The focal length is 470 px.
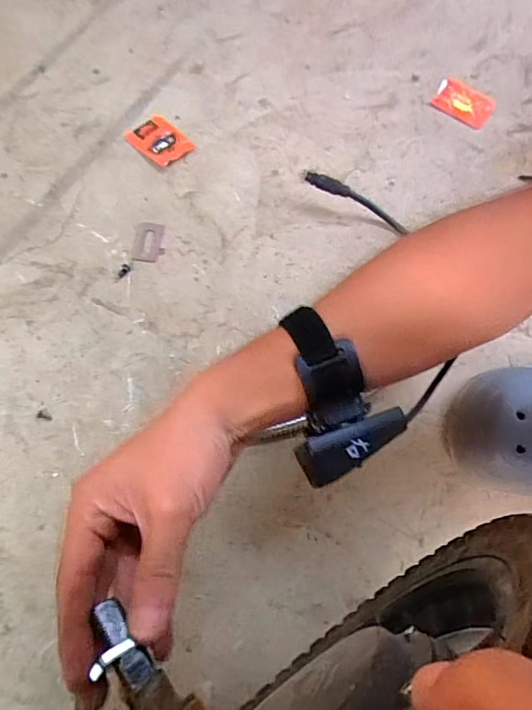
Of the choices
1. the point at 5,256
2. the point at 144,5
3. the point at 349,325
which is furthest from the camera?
the point at 144,5

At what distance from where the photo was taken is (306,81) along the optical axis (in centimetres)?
59.3

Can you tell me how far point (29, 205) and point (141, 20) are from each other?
11.83 inches

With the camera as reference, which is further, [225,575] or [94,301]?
[94,301]

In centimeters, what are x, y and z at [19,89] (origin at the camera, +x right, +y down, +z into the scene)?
(-29.1, -31.4, 55.9)

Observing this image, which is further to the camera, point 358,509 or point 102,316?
point 102,316

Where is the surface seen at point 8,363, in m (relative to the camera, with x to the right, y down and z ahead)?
(-0.247, 0.008, 0.454)

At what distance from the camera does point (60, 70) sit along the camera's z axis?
575 mm

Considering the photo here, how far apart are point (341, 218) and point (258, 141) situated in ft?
0.461

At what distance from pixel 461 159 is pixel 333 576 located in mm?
477

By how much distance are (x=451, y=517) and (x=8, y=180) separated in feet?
1.874

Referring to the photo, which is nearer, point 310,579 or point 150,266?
point 310,579

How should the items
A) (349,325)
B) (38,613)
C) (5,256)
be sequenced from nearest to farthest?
(349,325) → (38,613) → (5,256)

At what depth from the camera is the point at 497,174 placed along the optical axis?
0.554 m

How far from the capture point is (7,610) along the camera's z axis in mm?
386

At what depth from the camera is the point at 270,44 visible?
1.971 feet

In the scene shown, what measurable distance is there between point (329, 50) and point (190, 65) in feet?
0.599

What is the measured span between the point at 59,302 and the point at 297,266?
246 millimetres

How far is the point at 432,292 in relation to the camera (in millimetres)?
268

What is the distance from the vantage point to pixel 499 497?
42.4 centimetres

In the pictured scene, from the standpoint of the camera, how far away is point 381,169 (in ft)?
1.789

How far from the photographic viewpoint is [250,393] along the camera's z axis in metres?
0.270

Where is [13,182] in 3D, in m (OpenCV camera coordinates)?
(-0.279, -0.190, 0.522)
